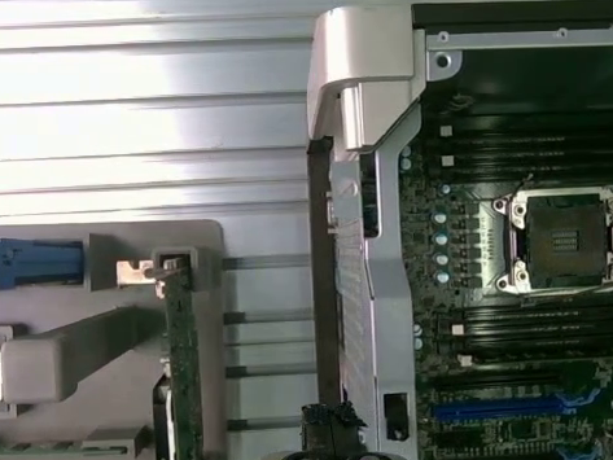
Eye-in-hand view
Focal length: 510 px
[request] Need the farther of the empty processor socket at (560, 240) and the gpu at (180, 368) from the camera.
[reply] the empty processor socket
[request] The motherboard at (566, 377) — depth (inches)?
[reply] 14.0 inches
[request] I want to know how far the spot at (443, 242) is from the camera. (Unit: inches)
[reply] 13.9 inches
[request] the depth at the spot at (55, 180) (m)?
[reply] 0.373 meters
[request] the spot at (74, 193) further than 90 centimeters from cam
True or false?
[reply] false
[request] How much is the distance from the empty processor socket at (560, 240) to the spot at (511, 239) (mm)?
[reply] 38 millimeters
